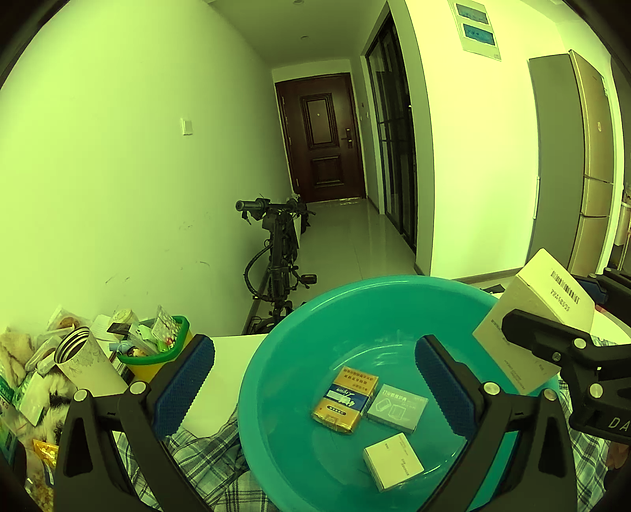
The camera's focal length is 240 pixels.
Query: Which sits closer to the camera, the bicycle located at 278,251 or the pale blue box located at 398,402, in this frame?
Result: pale blue box
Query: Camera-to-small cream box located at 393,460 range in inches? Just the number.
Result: 6.4
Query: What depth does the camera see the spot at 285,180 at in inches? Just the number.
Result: 131.2
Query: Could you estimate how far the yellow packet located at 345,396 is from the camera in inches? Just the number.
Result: 10.6
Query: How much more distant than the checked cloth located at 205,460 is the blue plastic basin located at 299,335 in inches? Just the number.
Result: 4.8
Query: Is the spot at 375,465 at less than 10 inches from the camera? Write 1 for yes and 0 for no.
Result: 1
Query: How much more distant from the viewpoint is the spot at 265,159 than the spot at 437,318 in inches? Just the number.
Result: 81.0
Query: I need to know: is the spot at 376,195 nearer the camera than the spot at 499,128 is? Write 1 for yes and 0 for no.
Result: 0
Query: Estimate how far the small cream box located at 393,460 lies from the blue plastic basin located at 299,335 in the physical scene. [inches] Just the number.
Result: 7.5
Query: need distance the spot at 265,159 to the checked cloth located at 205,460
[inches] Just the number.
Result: 102.9
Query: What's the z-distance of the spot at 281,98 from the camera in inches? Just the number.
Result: 125.3
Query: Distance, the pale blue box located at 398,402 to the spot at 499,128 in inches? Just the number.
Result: 65.3
